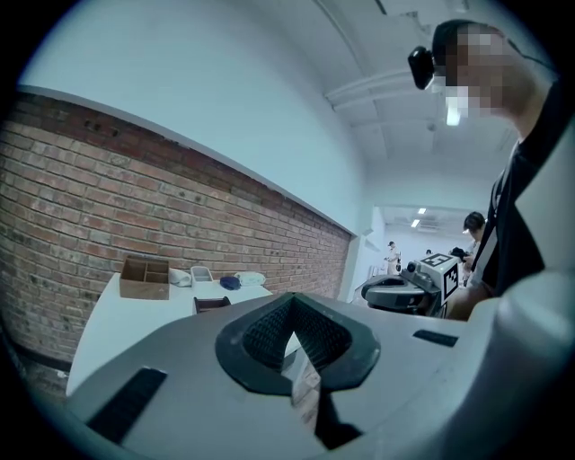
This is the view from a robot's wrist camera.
Q: the spot at pixel (333, 287) further from lens than the spot at pixel (249, 321)
Reply YES or NO.
A: YES
Q: How far do you reckon the spot at pixel (283, 195) is from the spot at pixel (188, 230)? In mm, please.
A: Around 712 mm.
Q: whats closer to the camera the spot at pixel (358, 243) or the spot at pixel (283, 195)
A: The spot at pixel (283, 195), I think.
